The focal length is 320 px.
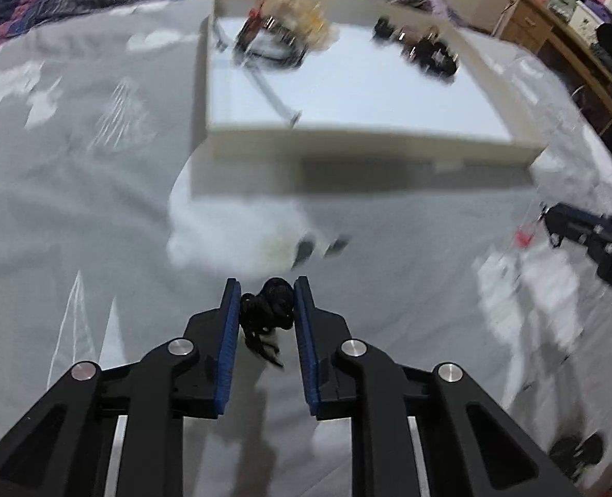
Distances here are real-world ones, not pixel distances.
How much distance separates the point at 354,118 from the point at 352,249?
4.62 inches

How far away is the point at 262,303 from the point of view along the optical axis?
4.59 inches

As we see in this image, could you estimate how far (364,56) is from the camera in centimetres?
29.1

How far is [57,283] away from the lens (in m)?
0.15

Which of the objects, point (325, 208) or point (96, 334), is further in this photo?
point (325, 208)

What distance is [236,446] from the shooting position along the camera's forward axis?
14.0 cm

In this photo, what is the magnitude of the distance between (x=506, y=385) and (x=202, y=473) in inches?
7.88

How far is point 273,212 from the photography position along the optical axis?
0.20 metres

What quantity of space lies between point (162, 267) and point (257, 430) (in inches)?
4.09

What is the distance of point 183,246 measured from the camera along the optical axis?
0.576ft

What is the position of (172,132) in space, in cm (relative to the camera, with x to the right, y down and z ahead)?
(-9.6, -8.3, 20.5)

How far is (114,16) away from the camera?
0.836ft

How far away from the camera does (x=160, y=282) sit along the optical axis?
0.539ft

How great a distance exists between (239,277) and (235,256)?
13 millimetres

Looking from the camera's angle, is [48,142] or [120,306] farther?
[48,142]

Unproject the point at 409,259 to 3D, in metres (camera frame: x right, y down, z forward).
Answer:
(0.068, 0.009, 0.203)

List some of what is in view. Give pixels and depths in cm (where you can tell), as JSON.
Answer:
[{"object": "black braided cord bracelet", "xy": [266, 320]}, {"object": "wooden desk", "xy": [550, 31]}, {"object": "white tray", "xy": [318, 137], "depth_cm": 19.5}]

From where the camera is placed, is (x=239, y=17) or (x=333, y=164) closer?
(x=333, y=164)
